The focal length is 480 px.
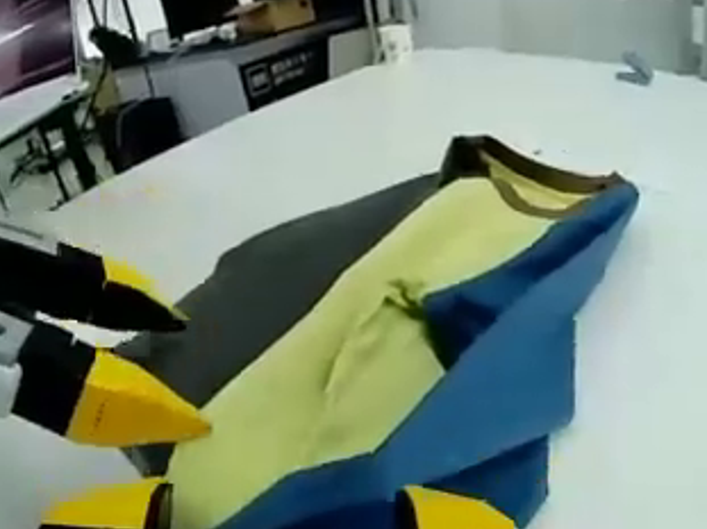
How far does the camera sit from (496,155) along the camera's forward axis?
15.81 inches

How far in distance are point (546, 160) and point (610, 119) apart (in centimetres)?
19.5

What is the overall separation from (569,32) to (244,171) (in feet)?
7.947

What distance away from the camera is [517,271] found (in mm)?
257

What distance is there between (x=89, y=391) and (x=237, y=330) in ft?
0.490

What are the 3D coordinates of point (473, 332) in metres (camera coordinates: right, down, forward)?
(0.060, 0.033, 0.230)

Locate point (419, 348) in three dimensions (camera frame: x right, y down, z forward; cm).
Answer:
(3.3, 4.1, 23.5)

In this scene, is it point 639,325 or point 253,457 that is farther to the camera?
point 639,325

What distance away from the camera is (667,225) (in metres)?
0.330

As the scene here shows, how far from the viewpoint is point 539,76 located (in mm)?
769

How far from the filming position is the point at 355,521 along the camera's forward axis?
129 millimetres

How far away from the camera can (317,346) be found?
0.218 metres

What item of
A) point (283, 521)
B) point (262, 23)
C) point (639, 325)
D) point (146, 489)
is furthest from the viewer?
point (262, 23)

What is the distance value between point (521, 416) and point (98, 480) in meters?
0.201

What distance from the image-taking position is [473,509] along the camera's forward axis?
0.094 metres

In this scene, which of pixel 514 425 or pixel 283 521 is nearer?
pixel 283 521

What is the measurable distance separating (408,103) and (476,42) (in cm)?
201.7

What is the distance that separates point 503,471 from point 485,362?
0.147ft

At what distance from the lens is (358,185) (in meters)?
0.451

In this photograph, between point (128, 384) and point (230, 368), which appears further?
point (230, 368)

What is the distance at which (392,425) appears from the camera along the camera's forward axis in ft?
0.648

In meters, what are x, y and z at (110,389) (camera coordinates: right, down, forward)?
(-0.073, 0.039, 0.129)

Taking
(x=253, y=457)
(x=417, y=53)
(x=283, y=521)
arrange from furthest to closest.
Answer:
(x=417, y=53)
(x=253, y=457)
(x=283, y=521)
